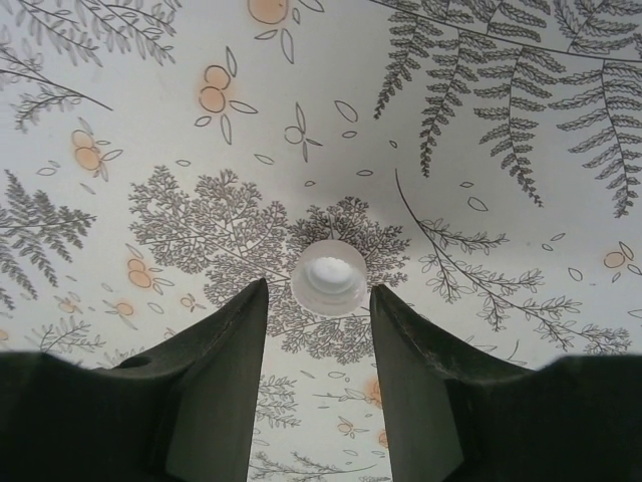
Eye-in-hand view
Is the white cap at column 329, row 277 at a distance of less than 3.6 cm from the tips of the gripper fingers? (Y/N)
Y.
